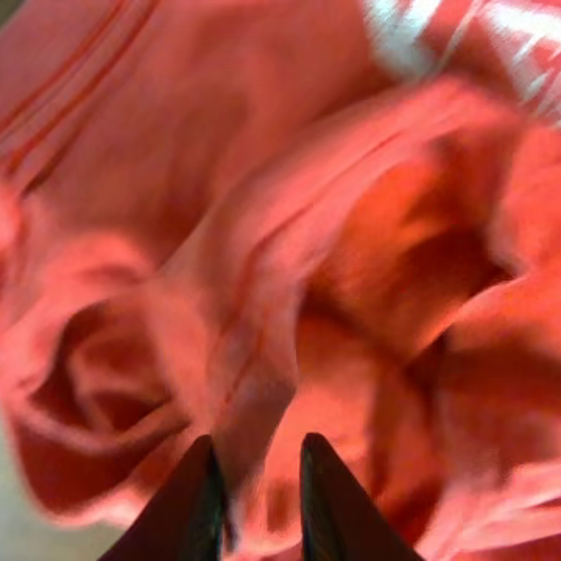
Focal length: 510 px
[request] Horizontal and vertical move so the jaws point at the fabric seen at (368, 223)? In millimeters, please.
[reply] I'd say 28 mm right and 27 mm up.
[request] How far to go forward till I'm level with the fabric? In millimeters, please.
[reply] Still 56 mm.
